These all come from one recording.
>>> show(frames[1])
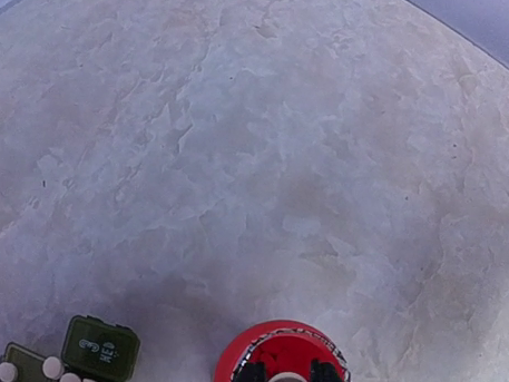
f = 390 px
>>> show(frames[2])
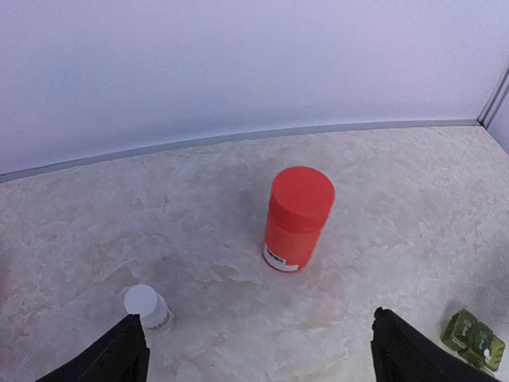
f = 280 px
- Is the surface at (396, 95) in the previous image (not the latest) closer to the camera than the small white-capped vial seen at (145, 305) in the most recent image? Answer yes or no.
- no
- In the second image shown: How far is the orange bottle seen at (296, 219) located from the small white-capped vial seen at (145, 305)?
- around 13.8 cm
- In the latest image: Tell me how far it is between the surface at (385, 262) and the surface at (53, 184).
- around 46.5 cm
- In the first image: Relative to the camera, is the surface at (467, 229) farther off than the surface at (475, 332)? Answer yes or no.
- yes
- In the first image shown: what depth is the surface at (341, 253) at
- around 25.3 cm
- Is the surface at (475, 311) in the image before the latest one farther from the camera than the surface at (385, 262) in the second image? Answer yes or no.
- no
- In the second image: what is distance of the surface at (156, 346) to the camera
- around 22.6 cm
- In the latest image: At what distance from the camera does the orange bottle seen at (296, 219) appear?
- around 21.0 cm
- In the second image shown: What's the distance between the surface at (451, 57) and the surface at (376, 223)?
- around 38.7 cm
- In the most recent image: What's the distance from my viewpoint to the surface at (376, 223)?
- around 33.2 cm
